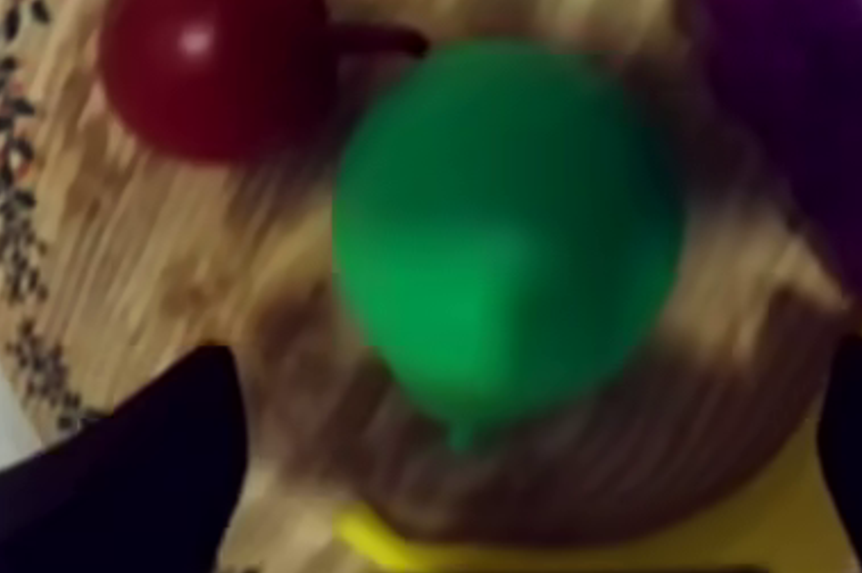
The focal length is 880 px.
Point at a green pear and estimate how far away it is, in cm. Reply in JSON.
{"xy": [508, 237], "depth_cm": 13.7}
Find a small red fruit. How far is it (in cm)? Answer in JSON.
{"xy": [217, 39], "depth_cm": 15.8}
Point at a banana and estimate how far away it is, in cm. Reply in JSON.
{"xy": [660, 535], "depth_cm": 21.2}
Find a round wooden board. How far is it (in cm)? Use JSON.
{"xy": [46, 219], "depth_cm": 22.3}
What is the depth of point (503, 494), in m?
0.221
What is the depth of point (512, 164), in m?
0.138
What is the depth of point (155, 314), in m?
0.227
